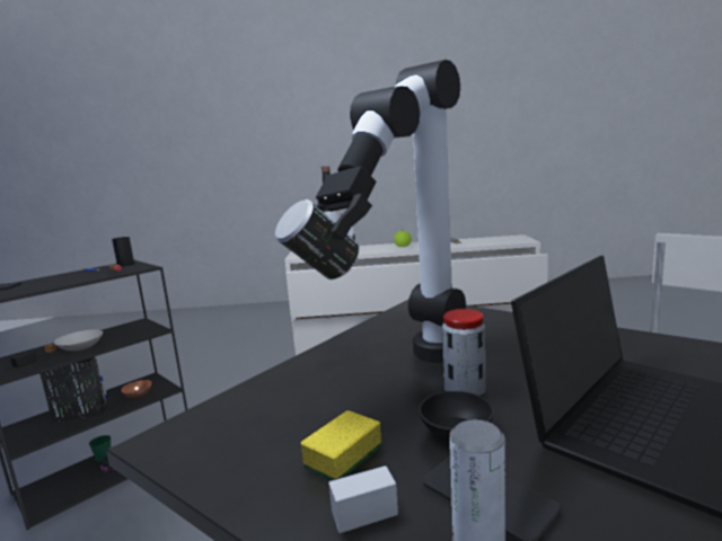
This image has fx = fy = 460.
* **distance from camera to the surface at (332,408) (inches):** 31
* **estimated depth of the can at pixel (316,240) (inches):** 26
* **the laptop at pixel (633,402) observed depth (inches):** 27
* **3D distance between the surface at (143,268) and the laptop at pixel (633,402) (inches):** 68
* **the sponge at pixel (341,445) to the can at pixel (316,240) dist (inches):** 11
* **nearer to lens (the sponge at pixel (341,445) / the box at pixel (363,498)):** box
* **depth at the surface at (570,409) (inches):** 27
